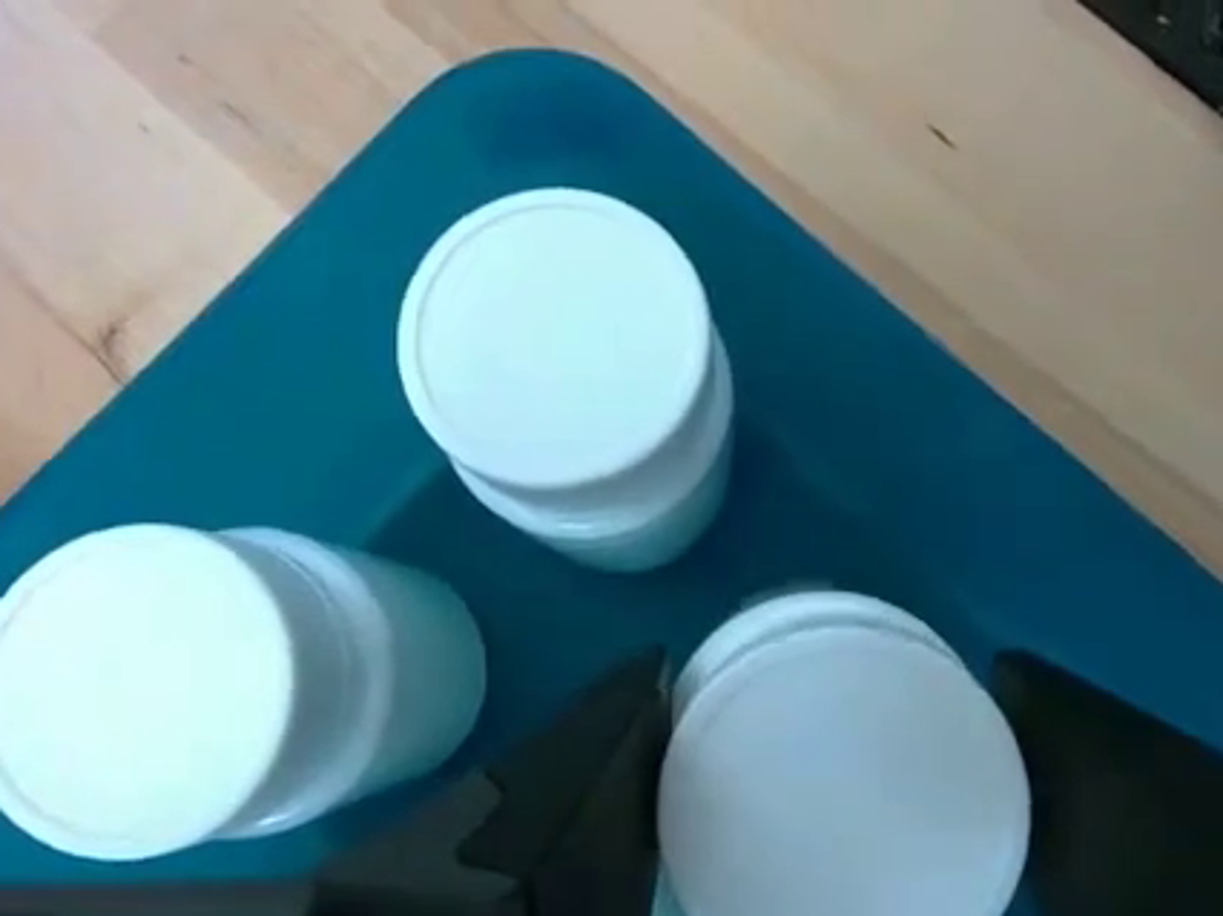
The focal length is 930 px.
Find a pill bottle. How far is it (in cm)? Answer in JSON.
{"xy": [848, 796], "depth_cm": 8.5}
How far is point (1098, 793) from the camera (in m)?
0.078
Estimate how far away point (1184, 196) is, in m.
0.185
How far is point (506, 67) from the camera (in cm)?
11.4
